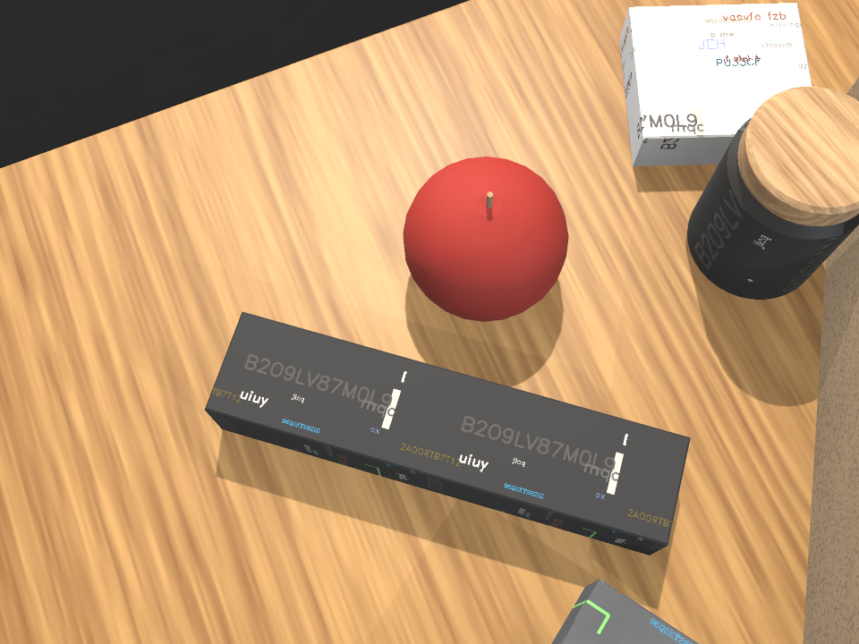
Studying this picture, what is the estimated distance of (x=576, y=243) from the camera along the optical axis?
48.1 centimetres

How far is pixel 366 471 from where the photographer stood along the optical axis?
17.44 inches

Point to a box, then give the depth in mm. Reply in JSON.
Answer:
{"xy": [451, 433], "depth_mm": 411}

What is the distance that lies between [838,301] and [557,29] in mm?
204

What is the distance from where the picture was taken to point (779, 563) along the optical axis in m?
0.429

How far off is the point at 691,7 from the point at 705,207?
118 mm

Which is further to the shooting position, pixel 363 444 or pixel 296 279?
pixel 296 279

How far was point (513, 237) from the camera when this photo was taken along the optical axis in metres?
0.410

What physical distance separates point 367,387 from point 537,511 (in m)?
0.089

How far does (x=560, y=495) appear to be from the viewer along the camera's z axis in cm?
40.2

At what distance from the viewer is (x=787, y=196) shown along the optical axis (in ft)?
1.257

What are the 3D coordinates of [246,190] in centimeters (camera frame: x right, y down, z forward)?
(-9.2, -6.6, 49.2)

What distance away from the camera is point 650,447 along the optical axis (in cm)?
40.8

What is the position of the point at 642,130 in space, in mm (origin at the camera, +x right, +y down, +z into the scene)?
(102, -93, 471)

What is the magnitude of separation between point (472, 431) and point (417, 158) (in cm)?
15.7

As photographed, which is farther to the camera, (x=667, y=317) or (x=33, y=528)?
(x=667, y=317)

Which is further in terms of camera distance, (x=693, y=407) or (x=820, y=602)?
(x=693, y=407)

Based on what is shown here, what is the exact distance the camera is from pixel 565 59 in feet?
1.695
